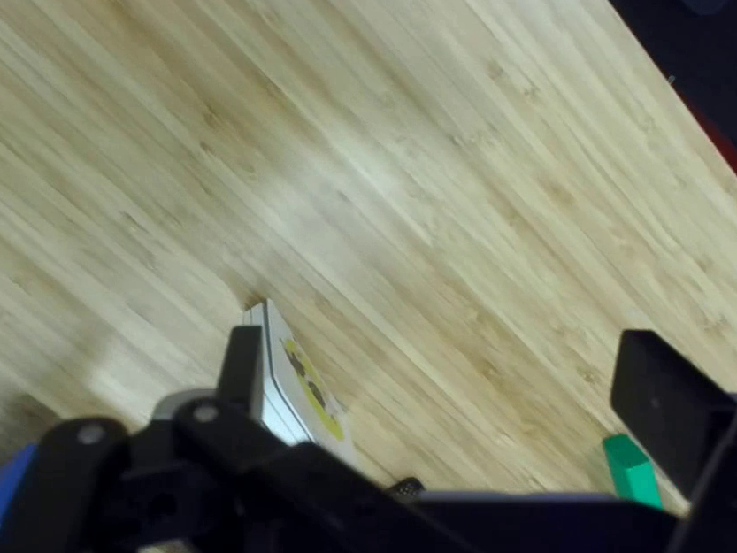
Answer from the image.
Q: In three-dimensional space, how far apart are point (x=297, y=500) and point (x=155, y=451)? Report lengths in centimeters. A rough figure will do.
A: Straight line: 4 centimeters.
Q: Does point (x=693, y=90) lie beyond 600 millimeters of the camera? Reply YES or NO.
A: YES
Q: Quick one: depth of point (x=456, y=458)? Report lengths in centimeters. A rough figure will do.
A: Approximately 41 centimeters.
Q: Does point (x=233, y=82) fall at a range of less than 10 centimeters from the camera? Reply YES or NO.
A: NO
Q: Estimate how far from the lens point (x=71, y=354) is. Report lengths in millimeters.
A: Looks like 348 millimeters.
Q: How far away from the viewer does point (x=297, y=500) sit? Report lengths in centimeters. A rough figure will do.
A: Around 9 centimeters.
